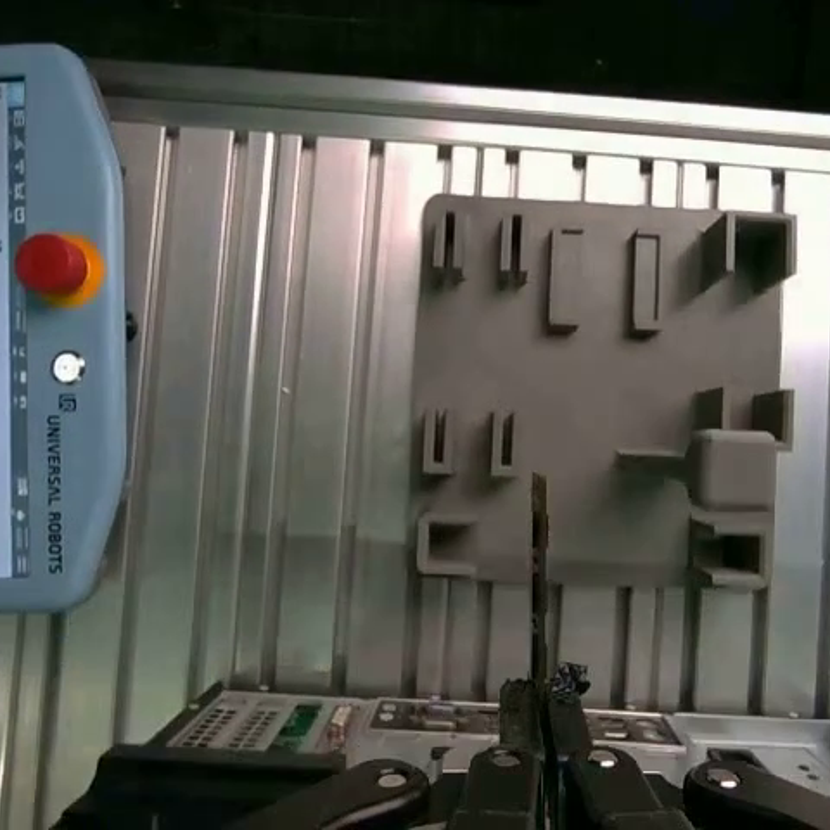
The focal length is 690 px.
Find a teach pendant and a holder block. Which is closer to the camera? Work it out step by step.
Teach pendant: at (14, 331), depth ≈ 34.9 cm
Holder block: at (602, 383), depth ≈ 38.8 cm
Compare the depths: 34.9 < 38.8
Closer: teach pendant
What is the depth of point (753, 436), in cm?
25.1
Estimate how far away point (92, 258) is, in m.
0.35
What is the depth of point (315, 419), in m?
0.39
